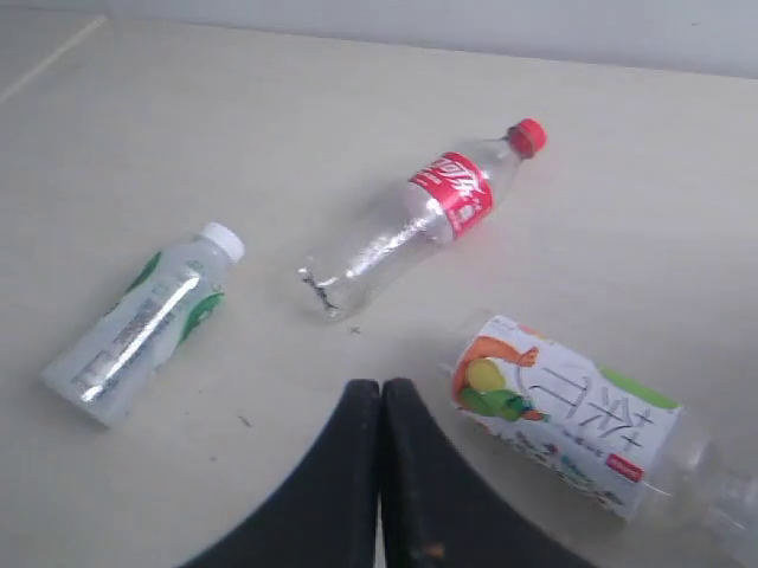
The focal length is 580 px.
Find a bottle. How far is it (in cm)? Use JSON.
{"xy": [103, 372], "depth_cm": 41.9}
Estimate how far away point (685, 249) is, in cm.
44.1
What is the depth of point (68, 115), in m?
0.765
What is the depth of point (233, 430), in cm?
42.4
